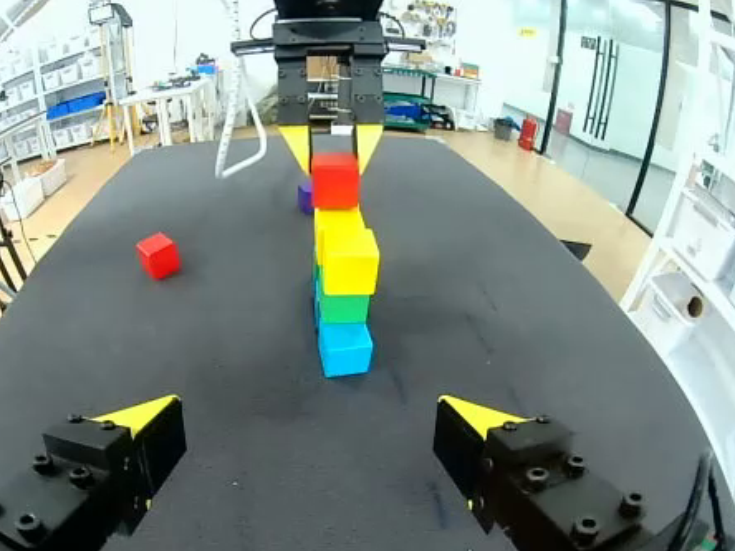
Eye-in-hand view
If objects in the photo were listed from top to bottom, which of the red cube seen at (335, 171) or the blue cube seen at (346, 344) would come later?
the blue cube
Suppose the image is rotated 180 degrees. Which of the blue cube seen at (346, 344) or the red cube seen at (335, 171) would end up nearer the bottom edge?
the red cube
